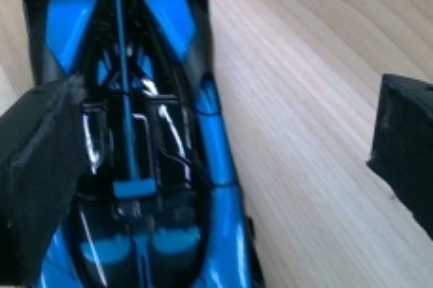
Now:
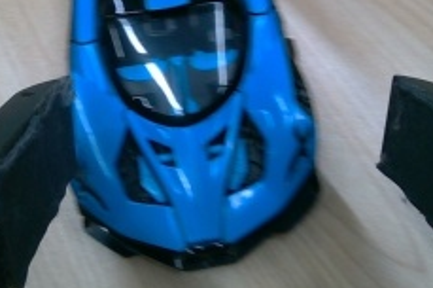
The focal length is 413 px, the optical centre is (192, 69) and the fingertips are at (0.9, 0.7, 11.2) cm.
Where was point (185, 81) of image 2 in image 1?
[148, 266]
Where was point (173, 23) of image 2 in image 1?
[139, 207]
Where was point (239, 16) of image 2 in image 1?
[201, 187]
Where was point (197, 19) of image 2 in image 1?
[163, 202]
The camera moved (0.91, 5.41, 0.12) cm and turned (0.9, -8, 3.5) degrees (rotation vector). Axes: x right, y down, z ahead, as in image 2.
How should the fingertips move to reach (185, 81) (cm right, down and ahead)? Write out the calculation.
In image 1: (148, 266)
Lens distortion: small
Without the rotation = (148, 266) rotated by (-0.9, 8, -3.5) degrees = (218, 274)
Disparity in y = 274 - 81 = 193 px
Pixels from centre = 274 - 69 = 205 px
Depth = (focal length * move down - pixels from centre * move ahead) / disparity = (413 * 5.41 - 205 * 0.12) / 193 = (2234.33 - 24.6) / 193 = 2209.73 / 193 = 11.4 cm
Right of the camera = (x - centre x) * depth / focal length = (185 - 192) * 11.4 / 413 = -0.2 cm
Down from the camera = (y - centre y) * depth / focal length = (81 - 69) * 11.4 / 413 = 0.3 cm
Offset = (right, down, depth) - fingertips = (-0.2, 0.3, 11.4) - (0.9, 0.7, 11.2) = (-1.1, -0.4, 0.2) cm
Between the fingers? yes
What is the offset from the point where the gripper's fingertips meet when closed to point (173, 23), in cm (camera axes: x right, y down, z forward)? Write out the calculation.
In image 1: (139, 207)
Lens distortion: small
Without the rotation = (139, 207) rotated by (-0.9, 8, -3.5) degrees = (205, 215)
Disparity in y = 215 - 23 = 192 px
Pixels from centre = 215 - 69 = 146 px
Depth = (focal length * move down - pixels from centre * move ahead) / disparity = (413 * 5.41 - 146 * 0.12) / 192 = (2234.33 - 17.52) / 192 = 2216.81 / 192 = 11.5 cm
Right of the camera = (x - centre x) * depth / focal length = (173 - 192) * 11.5 / 413 = -0.5 cm
Down from the camera = (y - centre y) * depth / focal length = (23 - 69) * 11.5 / 413 = -1.3 cm
Offset = (right, down, depth) - fingertips = (-0.5, -1.3, 11.5) - (0.9, 0.7, 11.2) = (-1.4, -2.0, 0.3) cm
Between the fingers? maybe
